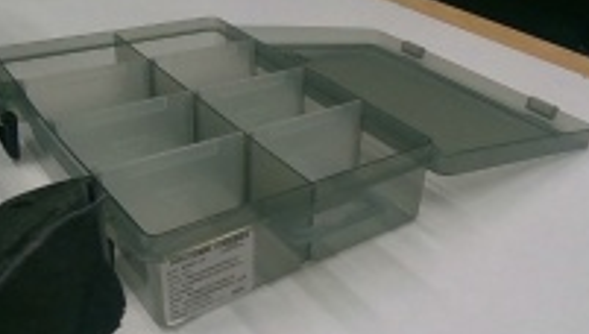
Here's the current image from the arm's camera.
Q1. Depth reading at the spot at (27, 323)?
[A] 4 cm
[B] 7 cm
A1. [B] 7 cm

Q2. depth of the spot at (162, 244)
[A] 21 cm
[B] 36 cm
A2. [A] 21 cm

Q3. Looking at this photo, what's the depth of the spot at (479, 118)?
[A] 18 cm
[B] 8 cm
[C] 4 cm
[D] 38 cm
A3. [D] 38 cm

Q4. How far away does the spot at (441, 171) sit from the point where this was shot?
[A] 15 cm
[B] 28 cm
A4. [B] 28 cm

